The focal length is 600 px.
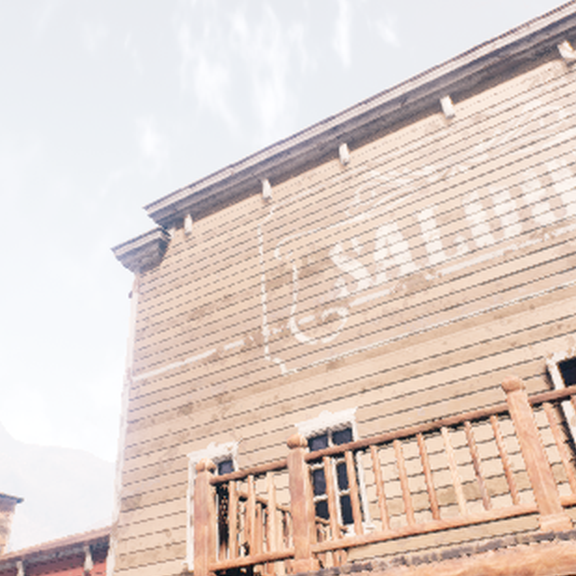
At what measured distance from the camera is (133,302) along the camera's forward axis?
40.0ft

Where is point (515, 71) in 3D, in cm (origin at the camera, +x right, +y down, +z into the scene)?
(384, -367, 986)

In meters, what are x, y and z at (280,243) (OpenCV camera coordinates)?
(-0.13, -0.84, 10.85)

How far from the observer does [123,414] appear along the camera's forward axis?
10894 mm

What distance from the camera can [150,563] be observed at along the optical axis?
9257 mm

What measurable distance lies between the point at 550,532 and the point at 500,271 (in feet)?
16.7

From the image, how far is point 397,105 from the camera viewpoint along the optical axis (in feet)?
34.8

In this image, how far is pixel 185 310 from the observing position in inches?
447

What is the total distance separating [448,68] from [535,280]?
4.36 meters

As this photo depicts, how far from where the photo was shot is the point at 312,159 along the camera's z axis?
1142cm

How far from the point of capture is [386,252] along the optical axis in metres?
9.58

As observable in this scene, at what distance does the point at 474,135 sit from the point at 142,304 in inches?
278

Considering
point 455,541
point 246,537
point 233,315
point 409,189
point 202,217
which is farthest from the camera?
point 202,217

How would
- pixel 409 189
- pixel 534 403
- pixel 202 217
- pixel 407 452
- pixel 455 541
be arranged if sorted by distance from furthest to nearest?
pixel 202 217 → pixel 409 189 → pixel 407 452 → pixel 455 541 → pixel 534 403

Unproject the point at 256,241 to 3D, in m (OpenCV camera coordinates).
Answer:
(-0.59, -0.91, 11.21)

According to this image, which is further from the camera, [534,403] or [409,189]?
[409,189]

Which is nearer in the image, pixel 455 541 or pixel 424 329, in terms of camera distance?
pixel 455 541

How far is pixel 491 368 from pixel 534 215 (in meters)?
2.36

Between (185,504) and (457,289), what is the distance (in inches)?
208

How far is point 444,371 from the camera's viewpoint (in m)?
8.21

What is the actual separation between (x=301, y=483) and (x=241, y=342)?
5.33m

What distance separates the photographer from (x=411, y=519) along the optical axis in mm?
4526

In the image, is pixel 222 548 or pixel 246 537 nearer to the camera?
pixel 222 548
